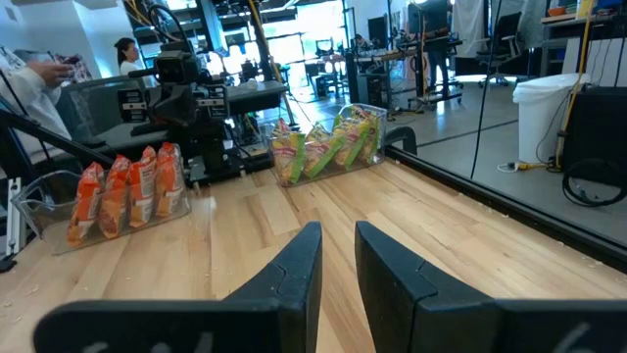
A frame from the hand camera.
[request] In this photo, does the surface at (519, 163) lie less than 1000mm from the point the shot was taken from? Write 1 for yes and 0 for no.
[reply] 0
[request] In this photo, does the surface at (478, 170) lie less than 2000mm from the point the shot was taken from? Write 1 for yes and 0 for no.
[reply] 0
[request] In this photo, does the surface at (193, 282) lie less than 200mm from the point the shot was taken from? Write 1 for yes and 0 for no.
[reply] 0
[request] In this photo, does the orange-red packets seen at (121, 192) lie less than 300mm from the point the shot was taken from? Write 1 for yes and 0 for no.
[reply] 0
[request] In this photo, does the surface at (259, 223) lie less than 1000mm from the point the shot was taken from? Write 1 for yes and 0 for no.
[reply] 1
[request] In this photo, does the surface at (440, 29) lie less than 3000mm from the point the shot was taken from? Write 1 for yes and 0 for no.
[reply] 0
